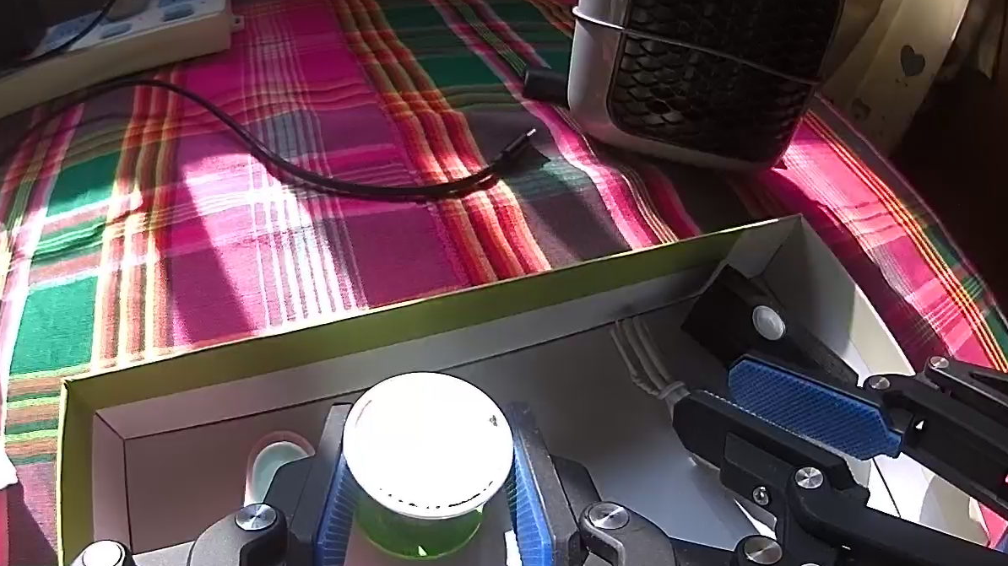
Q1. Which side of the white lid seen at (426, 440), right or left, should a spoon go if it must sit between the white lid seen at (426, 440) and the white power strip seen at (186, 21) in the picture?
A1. Left.

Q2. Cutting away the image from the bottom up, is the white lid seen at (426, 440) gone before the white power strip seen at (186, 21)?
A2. Yes.

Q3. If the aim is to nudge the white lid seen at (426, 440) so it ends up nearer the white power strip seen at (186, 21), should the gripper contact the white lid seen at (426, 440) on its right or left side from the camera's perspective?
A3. Right.

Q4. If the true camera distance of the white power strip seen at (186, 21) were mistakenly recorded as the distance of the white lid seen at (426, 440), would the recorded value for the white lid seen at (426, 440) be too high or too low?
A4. Too high.

